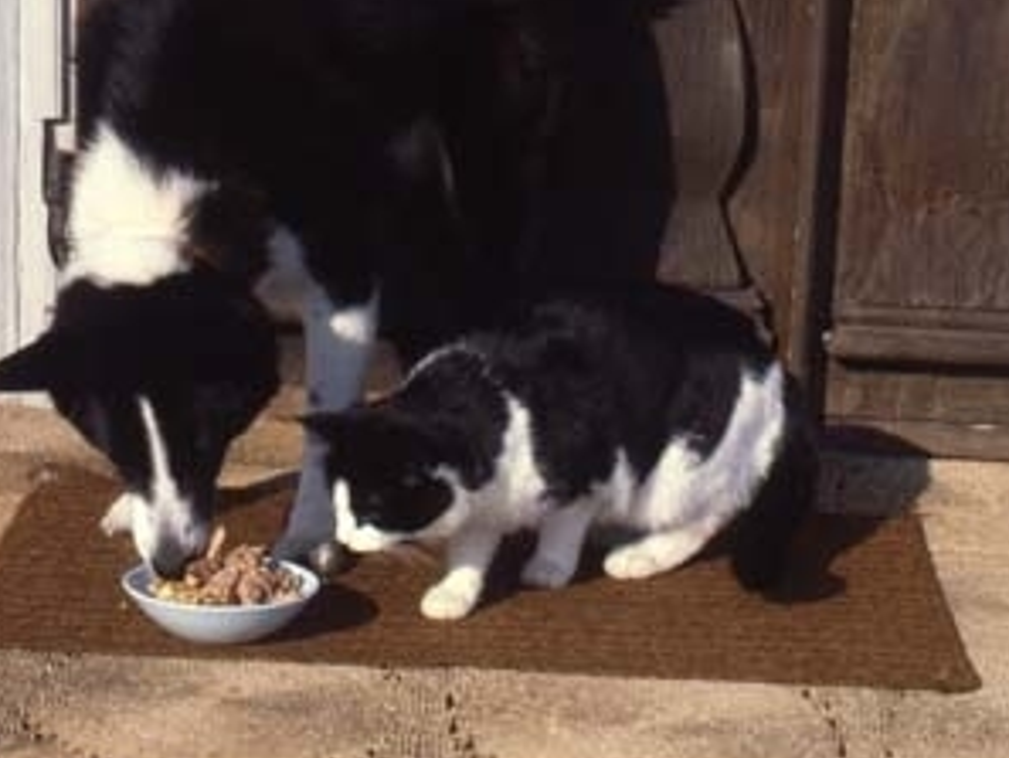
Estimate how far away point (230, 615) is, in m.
3.396
